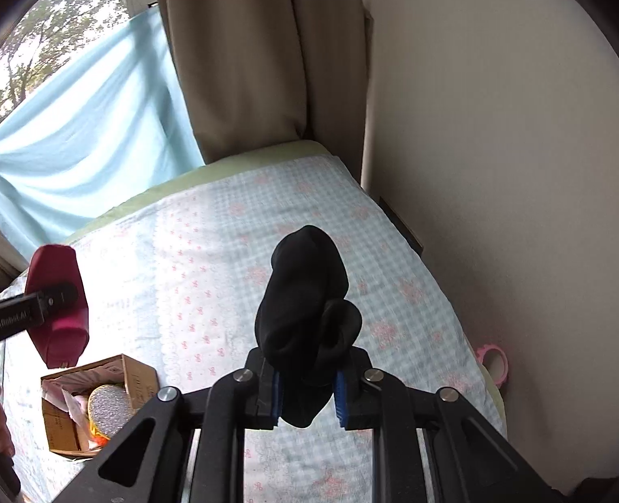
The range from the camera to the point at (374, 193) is 87.5 cm.
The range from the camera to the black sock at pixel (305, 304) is 8.5 cm.
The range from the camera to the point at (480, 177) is 41.0 cm.
